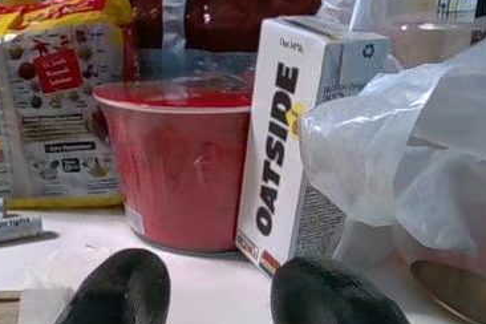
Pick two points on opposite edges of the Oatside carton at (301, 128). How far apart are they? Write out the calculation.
Physical size ≈ 12.3 cm
Edge pixels: (264, 269), (329, 24)
Size in the image = sqrt((329 - 264)^2 + (269 - 24)^2) = 253 px
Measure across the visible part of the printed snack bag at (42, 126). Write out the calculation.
Physical size ≈ 14.5 cm
Edge pixels: (9, 7), (65, 206)
Size in the image = sqrt((65 - 9)^2 + (206 - 7)^2) = 207 px
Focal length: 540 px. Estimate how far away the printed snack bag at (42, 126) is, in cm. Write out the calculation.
Depth = focal length * physical size / size in the image = 540 * 14.5 / 207 = 37.8 cm
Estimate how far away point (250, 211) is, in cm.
28.4
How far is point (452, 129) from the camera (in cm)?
19.0
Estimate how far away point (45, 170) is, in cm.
37.0
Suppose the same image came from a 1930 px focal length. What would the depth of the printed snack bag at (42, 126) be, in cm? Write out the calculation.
Depth = focal length * physical size / size in the image = 1930 * 14.5 / 207 = 135.2 cm
